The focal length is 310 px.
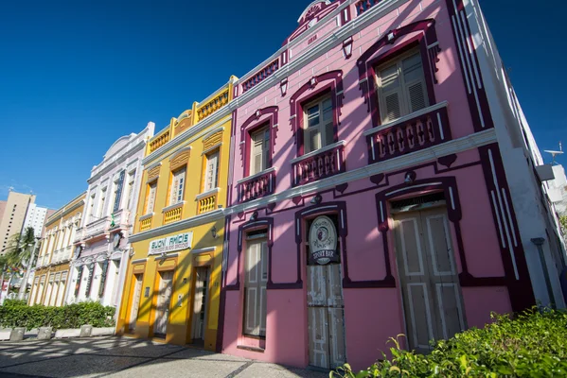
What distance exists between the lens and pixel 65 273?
18613 millimetres

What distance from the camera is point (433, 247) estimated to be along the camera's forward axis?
523 centimetres

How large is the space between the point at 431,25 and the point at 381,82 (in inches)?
53.8

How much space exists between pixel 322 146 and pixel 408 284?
365 centimetres

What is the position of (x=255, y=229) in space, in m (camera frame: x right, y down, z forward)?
(-0.77, 1.09, 8.26)

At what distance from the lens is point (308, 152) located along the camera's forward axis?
25.2 ft

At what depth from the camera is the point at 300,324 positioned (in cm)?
645

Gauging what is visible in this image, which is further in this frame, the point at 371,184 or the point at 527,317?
the point at 371,184

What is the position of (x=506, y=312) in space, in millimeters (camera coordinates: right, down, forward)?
(3039, 1681, 4148)

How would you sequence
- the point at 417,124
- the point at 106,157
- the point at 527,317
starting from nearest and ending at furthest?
the point at 527,317, the point at 417,124, the point at 106,157

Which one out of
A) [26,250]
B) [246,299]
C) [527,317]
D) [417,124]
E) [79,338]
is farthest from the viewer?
[26,250]

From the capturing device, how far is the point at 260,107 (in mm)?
9392

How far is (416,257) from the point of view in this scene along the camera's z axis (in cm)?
538

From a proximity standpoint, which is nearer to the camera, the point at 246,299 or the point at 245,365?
the point at 245,365

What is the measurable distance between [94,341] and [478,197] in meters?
12.3

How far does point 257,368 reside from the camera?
6.29 m

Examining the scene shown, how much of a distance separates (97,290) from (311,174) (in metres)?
12.6

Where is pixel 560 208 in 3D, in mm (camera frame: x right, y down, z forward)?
(14823, 1039, 16290)

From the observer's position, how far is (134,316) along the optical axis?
11727 millimetres

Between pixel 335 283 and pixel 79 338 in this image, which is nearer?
pixel 335 283

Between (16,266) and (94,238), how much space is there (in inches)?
1146

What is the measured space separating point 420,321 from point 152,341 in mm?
8702

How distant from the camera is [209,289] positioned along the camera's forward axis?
29.4ft
